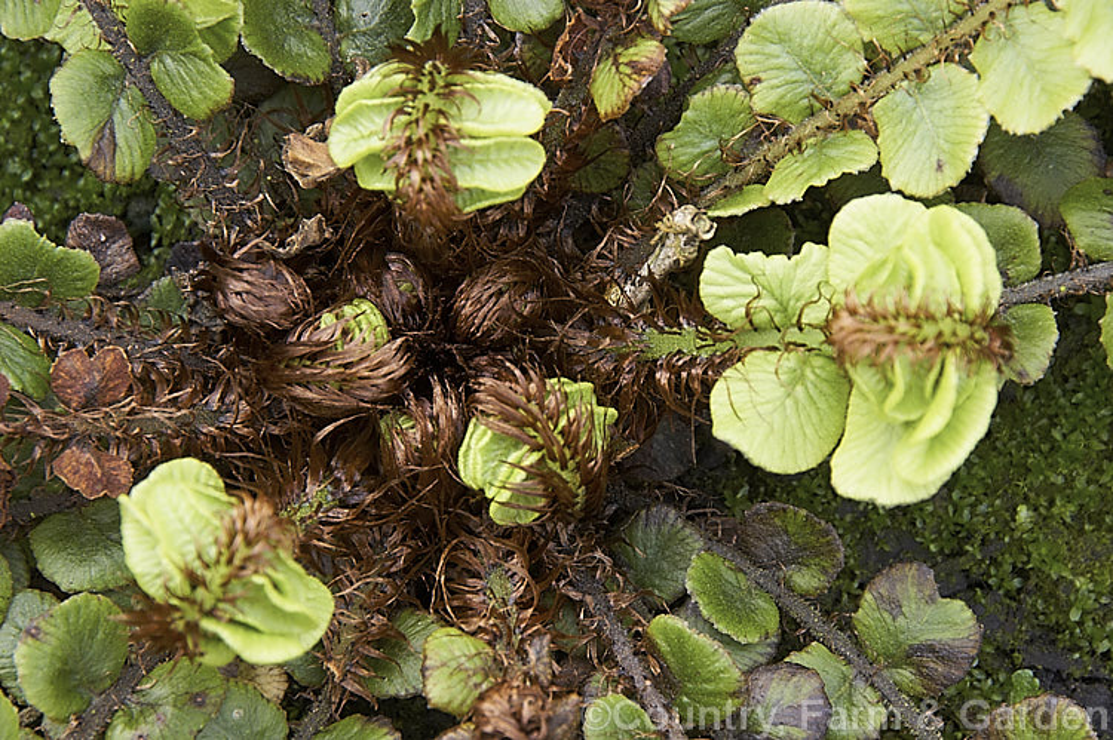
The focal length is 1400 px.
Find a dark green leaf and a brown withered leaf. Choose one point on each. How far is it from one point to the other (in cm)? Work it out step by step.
Dark green leaf: pixel (103, 116), depth ≈ 18.5 cm
Brown withered leaf: pixel (91, 377), depth ≈ 17.4 cm
Difference across the image ≈ 3.5 cm
Depth difference = 18.5 - 17.4 = 1.1 cm
Straight-line distance = sqrt(difference across the image^2 + depth difference^2) = sqrt(3.5^2 + 1.1^2) = 3.7 cm
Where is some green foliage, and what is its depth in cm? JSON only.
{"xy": [432, 125], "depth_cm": 16.0}
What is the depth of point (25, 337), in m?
0.18
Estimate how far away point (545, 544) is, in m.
0.20
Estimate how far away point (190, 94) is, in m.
0.18
